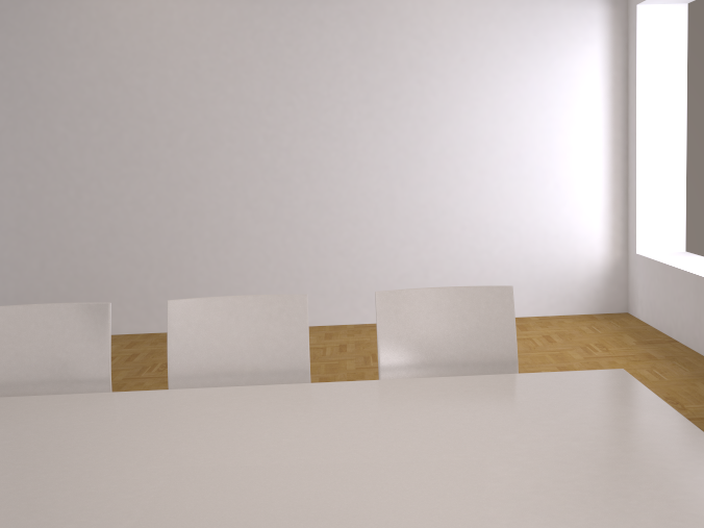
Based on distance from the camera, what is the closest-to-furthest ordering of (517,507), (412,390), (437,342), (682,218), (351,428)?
(517,507) < (351,428) < (412,390) < (437,342) < (682,218)

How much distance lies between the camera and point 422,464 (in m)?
1.99

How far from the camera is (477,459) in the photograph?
2000 mm

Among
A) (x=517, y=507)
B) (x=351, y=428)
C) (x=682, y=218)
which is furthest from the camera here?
(x=682, y=218)

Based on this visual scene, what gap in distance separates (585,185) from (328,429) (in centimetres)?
566

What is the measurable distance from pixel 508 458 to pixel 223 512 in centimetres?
63

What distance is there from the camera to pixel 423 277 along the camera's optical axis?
7.56 metres

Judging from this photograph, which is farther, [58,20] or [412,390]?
[58,20]

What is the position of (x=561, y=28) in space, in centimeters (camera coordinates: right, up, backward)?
(167, 187, -733)

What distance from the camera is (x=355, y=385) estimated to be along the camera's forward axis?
2.70 m

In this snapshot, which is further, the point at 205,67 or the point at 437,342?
the point at 205,67

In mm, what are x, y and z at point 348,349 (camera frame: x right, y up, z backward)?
(-25, -615, -6644)

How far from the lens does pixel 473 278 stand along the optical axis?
298 inches

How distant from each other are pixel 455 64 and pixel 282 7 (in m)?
1.43

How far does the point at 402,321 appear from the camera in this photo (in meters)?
3.13

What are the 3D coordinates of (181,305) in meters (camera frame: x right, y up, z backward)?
(-0.57, -0.14, -3.15)

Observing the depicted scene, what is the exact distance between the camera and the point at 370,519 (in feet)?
5.59

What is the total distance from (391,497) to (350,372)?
4.14m

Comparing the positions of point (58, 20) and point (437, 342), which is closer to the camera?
point (437, 342)

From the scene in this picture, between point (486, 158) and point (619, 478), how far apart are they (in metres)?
5.77

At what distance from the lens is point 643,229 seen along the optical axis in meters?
7.29

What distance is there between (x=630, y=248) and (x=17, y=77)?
506 cm

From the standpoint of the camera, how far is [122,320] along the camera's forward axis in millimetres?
7593
